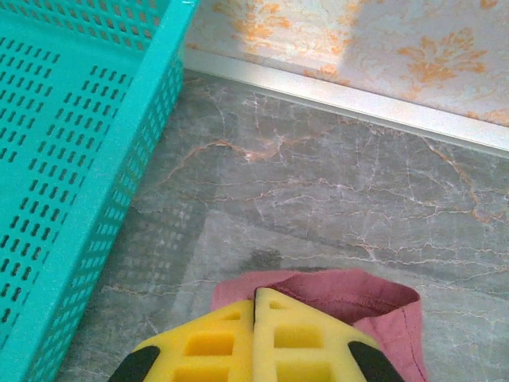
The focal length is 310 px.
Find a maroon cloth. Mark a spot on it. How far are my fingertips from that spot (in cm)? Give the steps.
Where the fingertips would meet: at (254, 307), depth: about 9.4 cm
Maroon cloth: at (380, 306), depth: about 21.1 cm
Ahead = object depth - fingertip depth = 21.1 - 9.4 = 11.7 cm
Right of the fingertips: about 8.7 cm
Down from the fingertips: about 4.3 cm
Distance = sqrt(ahead^2 + right^2 + down^2) = sqrt(11.7^2 + 8.7^2 + 4.3^2) = 15.2 cm
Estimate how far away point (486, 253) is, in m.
0.223
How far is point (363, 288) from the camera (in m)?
0.212
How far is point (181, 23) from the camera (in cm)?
15.0
